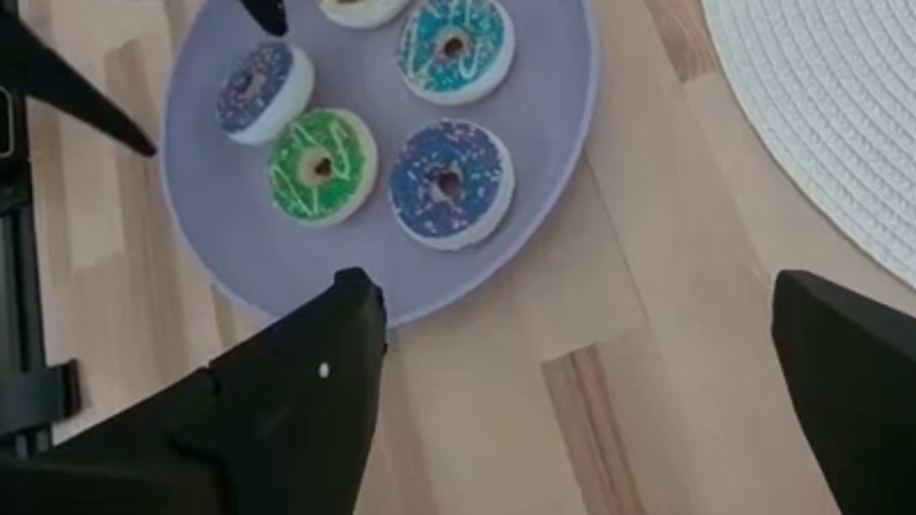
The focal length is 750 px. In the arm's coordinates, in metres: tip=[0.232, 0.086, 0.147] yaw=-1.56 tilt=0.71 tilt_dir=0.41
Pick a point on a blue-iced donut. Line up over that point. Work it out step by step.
Blue-iced donut: pixel (454, 165)
Where the gripper would land: (695, 347)
Gap right in the picture ≈ -0.082 m
Gap up in the picture ≈ 0.068 m
Picture right, in the arm's axes = (cos(yaw), sin(yaw)) = (cos(-1.56), sin(-1.56)) = (0.011, -1.000)
Picture up, in the arm's axes = (-sin(yaw), cos(yaw)) = (1.000, 0.011)
Move = gap right · picture right + gap up · picture up = -0.082 · (0.011, -1.000) + 0.068 · (1.000, 0.011) = (0.067, 0.083) m
Target = tip + move = (0.232, 0.086) + (0.067, 0.083) = (0.299, 0.169) m
Distance to move = √(0.067² + 0.083²) = 0.107 m
Lined up before the move (within 0.02 m)? 0.107 ≥ 0.02, so no
